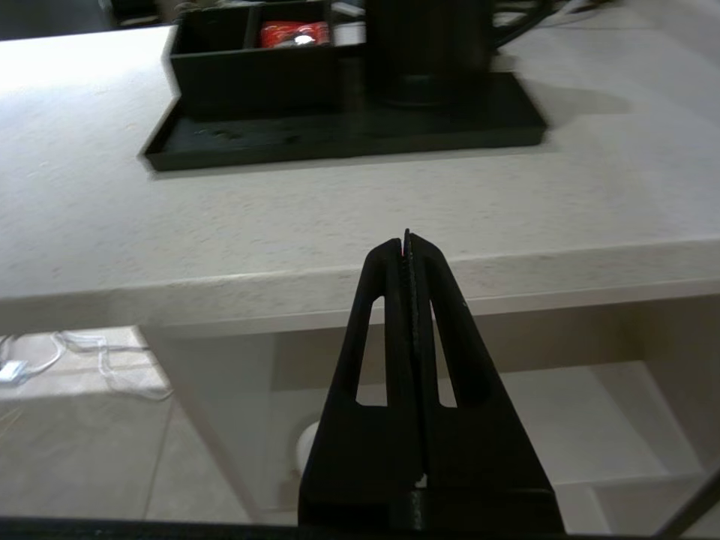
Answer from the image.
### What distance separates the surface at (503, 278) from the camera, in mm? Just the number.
341

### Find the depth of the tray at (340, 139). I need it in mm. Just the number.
448

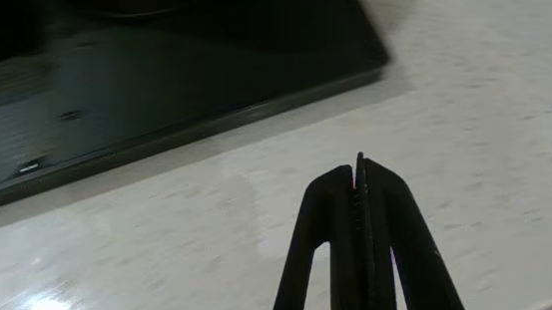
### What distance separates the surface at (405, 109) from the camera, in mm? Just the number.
331

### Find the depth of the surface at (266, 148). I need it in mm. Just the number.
327

